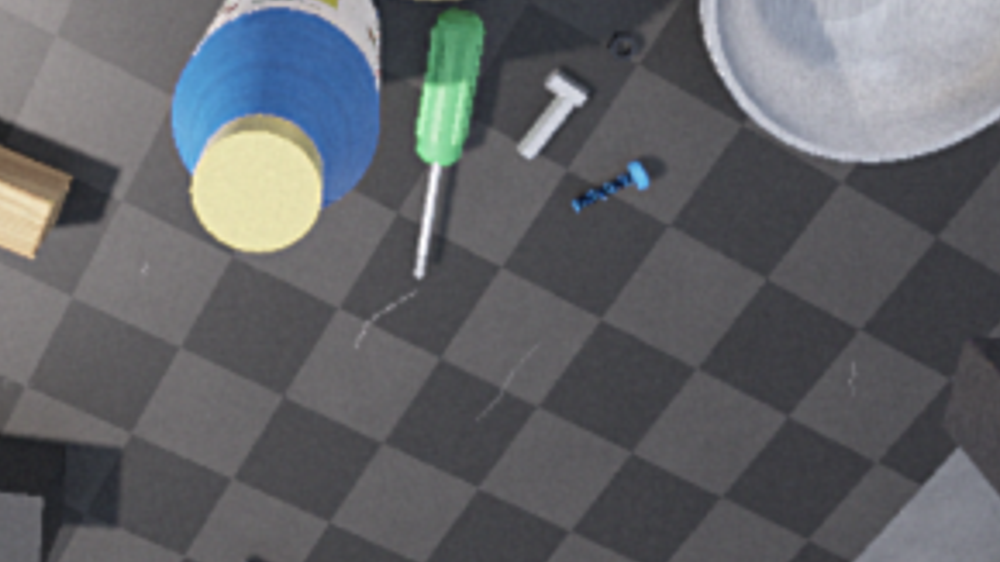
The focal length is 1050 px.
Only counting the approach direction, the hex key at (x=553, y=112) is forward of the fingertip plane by two hundred ninety-four millimetres.
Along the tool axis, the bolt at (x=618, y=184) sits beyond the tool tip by two hundred ninety-two millimetres.
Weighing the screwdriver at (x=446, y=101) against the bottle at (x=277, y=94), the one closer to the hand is the bottle.
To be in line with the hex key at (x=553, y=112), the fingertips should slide fifty-eight millimetres right.
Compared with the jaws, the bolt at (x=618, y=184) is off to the right.
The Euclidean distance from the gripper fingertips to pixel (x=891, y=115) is three hundred thirty-two millimetres.
